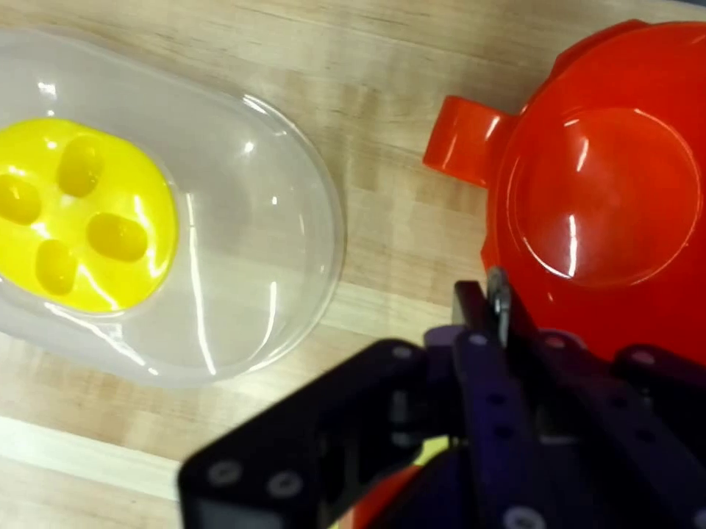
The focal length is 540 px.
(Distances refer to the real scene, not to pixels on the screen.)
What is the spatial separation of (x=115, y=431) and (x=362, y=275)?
0.18 metres

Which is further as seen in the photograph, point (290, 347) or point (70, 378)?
point (70, 378)

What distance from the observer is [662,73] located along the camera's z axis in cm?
22.0

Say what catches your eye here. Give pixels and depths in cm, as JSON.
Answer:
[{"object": "handle", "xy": [466, 140], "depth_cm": 20.6}, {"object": "yellow dimpled inset", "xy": [68, 214], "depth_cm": 26.0}]

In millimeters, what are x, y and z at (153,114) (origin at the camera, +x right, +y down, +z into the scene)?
(-102, -78, 287)

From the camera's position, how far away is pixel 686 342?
0.733 ft

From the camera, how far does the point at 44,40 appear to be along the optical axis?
0.29 m

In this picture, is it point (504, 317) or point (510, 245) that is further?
point (510, 245)

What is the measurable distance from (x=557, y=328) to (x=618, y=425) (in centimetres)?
14.6

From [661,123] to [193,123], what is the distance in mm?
237

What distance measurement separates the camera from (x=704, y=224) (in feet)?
0.85

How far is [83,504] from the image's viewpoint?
0.34 m

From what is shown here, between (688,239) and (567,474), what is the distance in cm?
23.2

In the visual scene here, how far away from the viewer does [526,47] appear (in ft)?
0.86

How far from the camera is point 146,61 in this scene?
289 millimetres

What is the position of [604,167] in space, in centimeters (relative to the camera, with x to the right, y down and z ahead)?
(12.8, -4.9, 26.7)

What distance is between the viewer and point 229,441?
0.09m

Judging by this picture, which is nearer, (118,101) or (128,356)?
(118,101)
